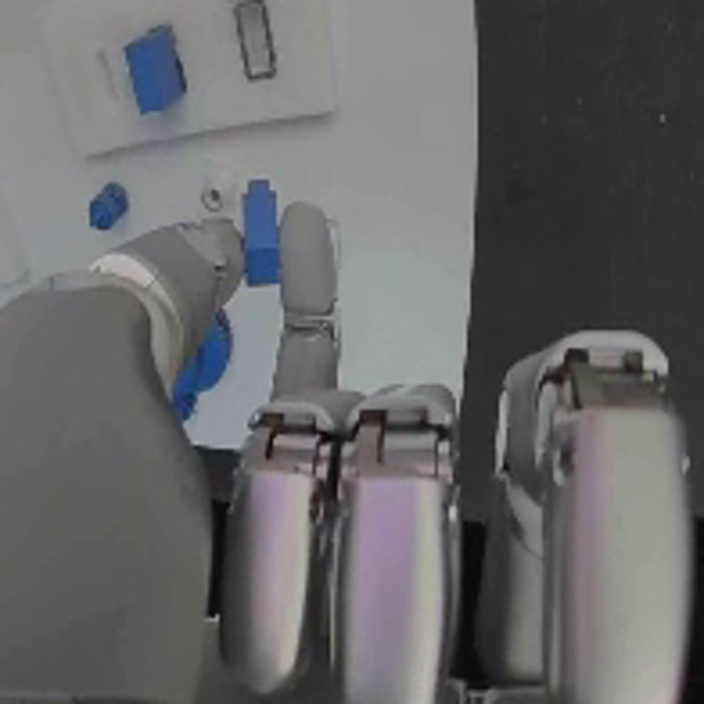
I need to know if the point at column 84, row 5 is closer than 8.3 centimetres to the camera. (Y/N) N.
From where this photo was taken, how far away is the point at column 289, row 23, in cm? About 15.6 centimetres.
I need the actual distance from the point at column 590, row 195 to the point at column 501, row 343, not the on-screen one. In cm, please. That's roughly 6.9 centimetres.
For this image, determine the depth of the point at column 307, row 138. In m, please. Its depth is about 0.186 metres.
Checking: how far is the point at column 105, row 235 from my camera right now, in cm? Depth: 22.2 centimetres.
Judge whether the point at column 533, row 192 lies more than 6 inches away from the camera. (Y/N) Y.
